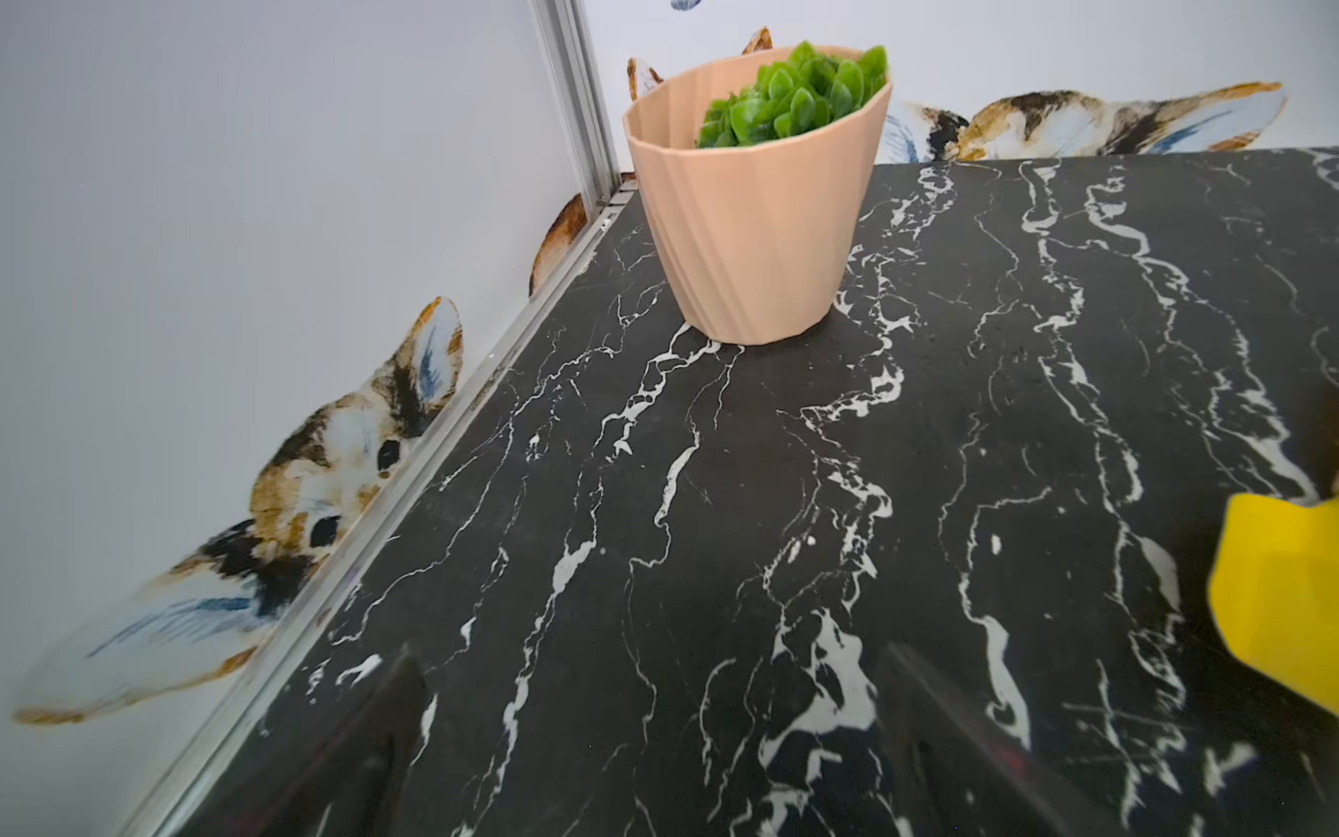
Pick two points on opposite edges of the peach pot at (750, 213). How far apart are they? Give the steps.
Physical size ≈ 11.9 cm
Edges: (633, 160), (855, 222)
Size in the image = sqrt((855 - 633)^2 + (222 - 160)^2) = 230 px
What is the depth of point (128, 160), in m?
0.212
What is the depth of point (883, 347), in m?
0.280
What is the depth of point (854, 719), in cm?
16.6
